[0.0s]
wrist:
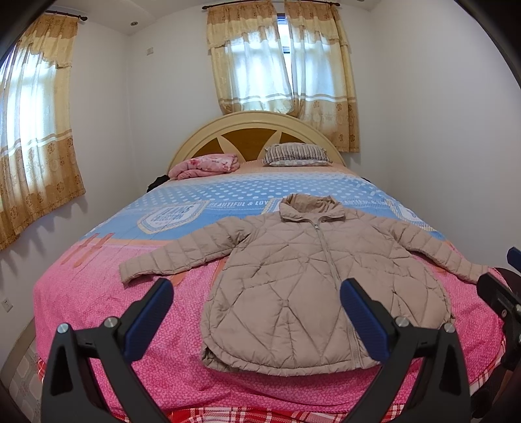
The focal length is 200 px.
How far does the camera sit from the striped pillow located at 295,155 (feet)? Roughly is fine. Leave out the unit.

5

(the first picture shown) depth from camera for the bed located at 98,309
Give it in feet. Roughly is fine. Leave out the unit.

1

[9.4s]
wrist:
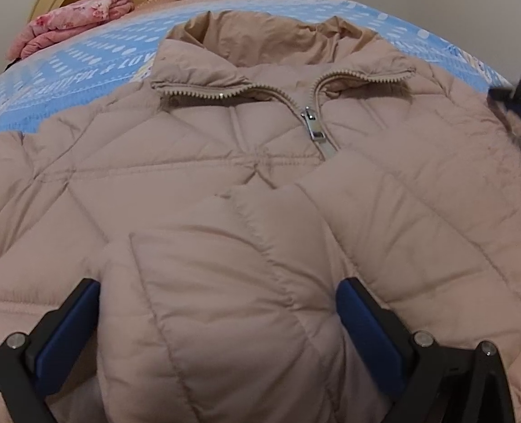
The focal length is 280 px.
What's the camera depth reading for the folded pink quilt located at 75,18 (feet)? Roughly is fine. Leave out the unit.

2

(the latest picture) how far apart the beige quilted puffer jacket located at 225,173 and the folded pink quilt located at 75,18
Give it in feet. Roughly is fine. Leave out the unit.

4

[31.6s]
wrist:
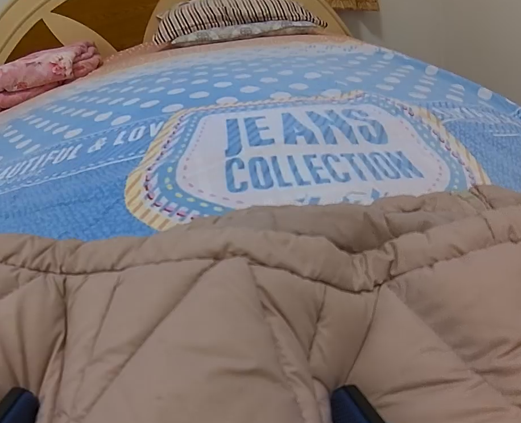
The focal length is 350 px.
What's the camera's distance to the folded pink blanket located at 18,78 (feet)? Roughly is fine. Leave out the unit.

3

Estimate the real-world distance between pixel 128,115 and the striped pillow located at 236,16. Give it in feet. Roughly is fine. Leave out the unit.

3

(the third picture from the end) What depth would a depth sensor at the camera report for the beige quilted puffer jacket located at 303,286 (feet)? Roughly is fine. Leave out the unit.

1

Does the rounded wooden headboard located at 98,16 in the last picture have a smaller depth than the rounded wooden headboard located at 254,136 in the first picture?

yes

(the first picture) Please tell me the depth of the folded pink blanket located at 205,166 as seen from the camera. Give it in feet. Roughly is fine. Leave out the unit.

5

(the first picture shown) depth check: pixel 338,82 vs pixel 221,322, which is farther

pixel 338,82

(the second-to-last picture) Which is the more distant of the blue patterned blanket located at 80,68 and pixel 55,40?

pixel 55,40

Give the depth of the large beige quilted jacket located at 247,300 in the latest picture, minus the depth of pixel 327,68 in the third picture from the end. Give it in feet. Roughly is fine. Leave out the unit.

-5

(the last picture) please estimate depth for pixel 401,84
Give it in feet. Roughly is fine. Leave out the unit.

2

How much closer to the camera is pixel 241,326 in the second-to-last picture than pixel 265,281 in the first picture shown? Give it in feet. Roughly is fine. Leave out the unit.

1

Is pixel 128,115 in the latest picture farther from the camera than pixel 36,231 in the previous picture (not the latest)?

yes

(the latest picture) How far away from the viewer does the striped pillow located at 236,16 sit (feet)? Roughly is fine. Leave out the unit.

4

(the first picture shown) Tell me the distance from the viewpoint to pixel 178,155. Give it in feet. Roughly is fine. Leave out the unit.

7

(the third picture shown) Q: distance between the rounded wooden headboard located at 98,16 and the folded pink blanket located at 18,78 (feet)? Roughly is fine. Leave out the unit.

2

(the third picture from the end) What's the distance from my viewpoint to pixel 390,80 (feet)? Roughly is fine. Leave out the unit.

4

